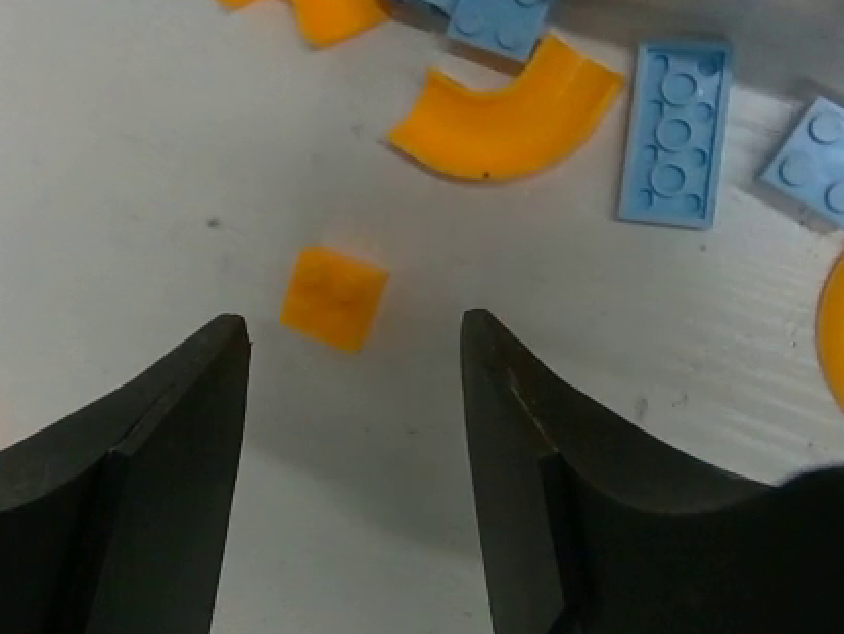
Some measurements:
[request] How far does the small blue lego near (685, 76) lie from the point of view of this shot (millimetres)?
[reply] The small blue lego near (685, 76) sits about 141 mm away.
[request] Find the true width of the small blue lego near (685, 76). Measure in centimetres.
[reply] Around 1.5 cm, I'd say.
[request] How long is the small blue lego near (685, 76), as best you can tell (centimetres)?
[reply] Around 3.2 cm, longest side.
